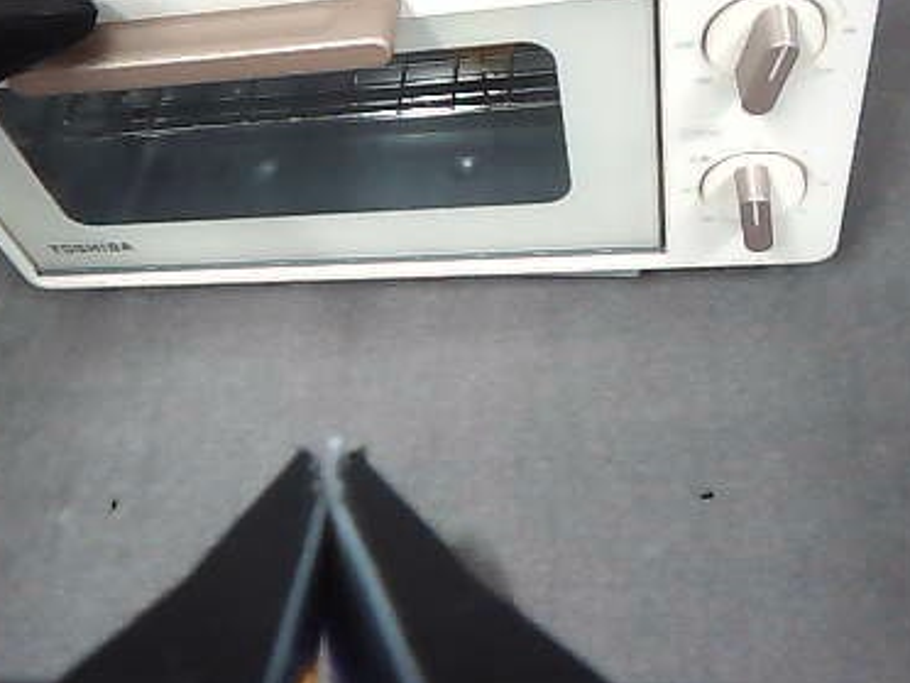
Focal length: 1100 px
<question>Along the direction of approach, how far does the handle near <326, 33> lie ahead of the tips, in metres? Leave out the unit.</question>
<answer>0.233</answer>
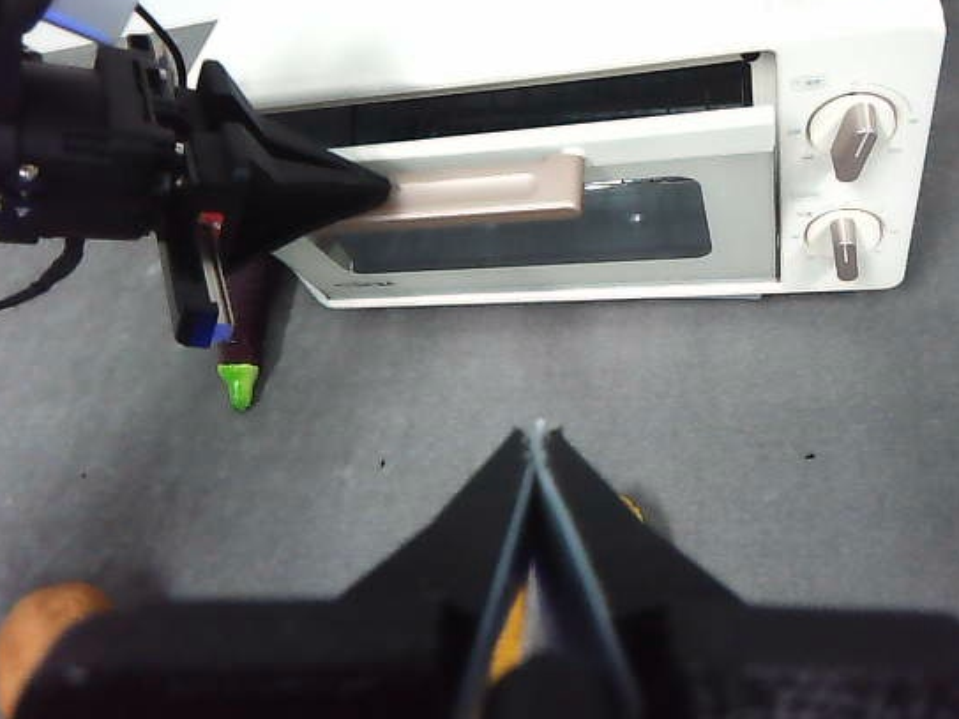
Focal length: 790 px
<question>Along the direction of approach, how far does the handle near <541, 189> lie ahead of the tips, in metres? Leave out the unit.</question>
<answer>0.240</answer>
